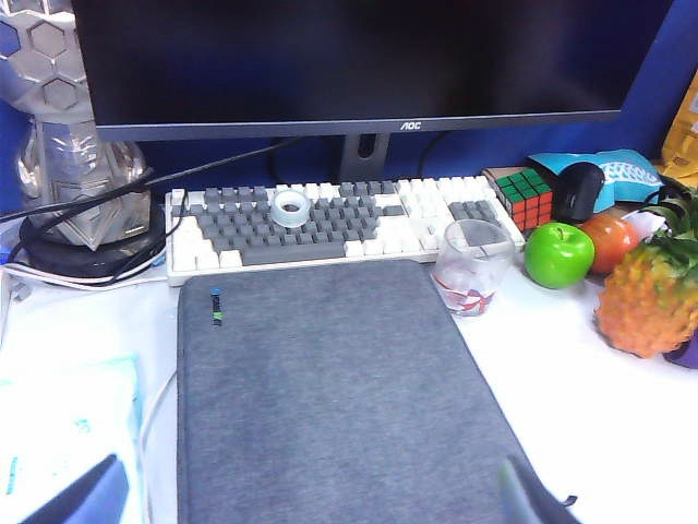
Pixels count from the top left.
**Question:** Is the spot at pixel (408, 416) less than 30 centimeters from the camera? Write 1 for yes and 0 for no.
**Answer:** 0

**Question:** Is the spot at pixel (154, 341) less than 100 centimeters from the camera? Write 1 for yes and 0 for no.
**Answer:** 1

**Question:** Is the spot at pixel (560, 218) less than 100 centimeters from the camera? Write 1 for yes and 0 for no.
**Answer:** 1

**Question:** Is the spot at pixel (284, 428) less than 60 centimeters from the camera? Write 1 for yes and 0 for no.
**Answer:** 1

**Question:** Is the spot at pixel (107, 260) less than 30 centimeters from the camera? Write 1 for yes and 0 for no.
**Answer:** 0

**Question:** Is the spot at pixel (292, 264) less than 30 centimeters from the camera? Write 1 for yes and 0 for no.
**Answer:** 0

